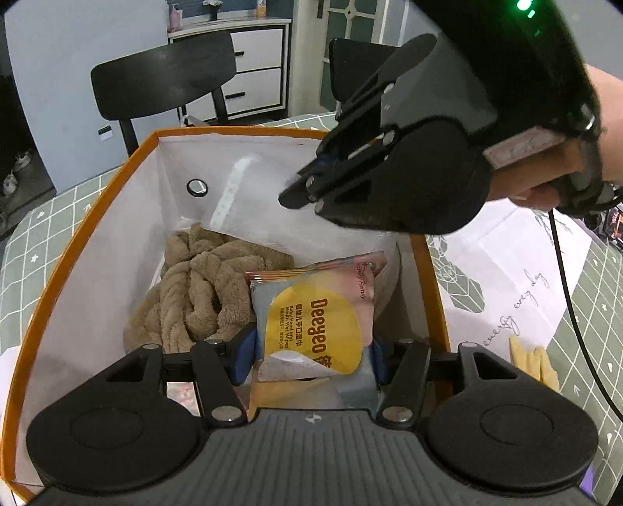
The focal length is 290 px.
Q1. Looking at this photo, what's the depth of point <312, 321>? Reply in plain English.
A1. About 13.5 cm from the camera.

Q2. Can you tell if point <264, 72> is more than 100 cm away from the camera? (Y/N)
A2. Y

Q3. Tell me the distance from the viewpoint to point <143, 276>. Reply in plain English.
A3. Its depth is about 23.1 cm.

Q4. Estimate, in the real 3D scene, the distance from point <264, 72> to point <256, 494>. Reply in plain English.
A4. ~208.4 cm

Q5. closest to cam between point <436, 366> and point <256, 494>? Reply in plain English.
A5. Point <256, 494> sits closer.

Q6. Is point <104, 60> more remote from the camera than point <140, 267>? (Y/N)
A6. Y

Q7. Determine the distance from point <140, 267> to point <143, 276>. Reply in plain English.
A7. Looks like 0.9 cm.

